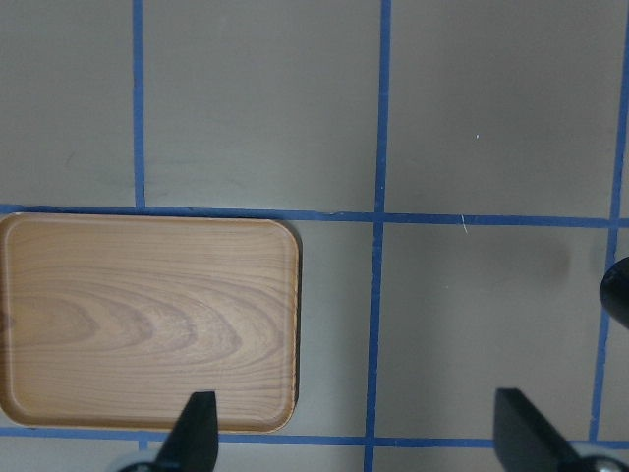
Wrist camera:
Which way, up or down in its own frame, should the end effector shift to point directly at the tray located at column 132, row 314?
Down
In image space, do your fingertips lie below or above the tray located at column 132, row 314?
Below
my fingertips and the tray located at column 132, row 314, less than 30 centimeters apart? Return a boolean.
False
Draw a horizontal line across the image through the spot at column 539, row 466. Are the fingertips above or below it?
Above
